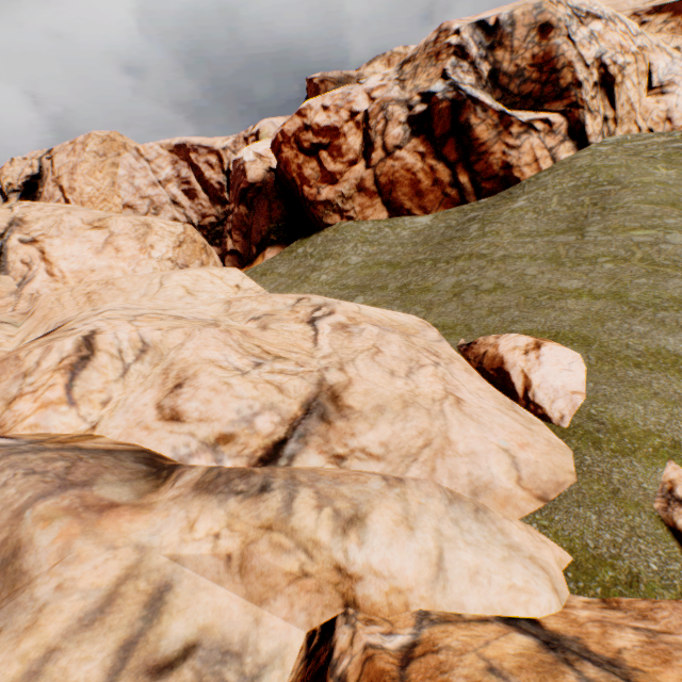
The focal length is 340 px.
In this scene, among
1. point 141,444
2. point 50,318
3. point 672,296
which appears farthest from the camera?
point 50,318

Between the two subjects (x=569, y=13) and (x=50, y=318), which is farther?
(x=569, y=13)

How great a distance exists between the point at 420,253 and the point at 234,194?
27692 mm

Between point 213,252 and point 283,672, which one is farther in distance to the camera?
point 213,252

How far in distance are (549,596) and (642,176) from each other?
2442 cm

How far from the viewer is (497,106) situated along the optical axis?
84.8 ft

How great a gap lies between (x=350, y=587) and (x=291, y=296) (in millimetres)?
10078

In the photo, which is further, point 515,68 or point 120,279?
point 515,68

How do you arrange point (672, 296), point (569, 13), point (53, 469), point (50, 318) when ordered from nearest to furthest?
point (53, 469) → point (672, 296) → point (50, 318) → point (569, 13)

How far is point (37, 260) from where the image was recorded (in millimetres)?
22625

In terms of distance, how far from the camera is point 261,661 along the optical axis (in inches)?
149

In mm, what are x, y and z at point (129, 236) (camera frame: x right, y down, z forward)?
(-14732, -7311, 23750)

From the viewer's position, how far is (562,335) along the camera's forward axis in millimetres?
10055

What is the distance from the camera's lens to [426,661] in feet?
10.4

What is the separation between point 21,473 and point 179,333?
459 cm

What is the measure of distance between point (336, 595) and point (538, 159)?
31.9 meters

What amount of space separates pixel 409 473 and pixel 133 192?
211 feet

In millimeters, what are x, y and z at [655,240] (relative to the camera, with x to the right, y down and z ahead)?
(12553, -4014, 13594)

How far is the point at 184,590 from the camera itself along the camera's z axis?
4.19m

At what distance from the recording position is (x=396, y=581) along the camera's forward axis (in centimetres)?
410

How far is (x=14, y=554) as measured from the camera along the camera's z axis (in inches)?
162

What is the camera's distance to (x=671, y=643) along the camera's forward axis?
3520 mm

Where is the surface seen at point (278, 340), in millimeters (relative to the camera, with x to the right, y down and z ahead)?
(-1782, -15, 9750)
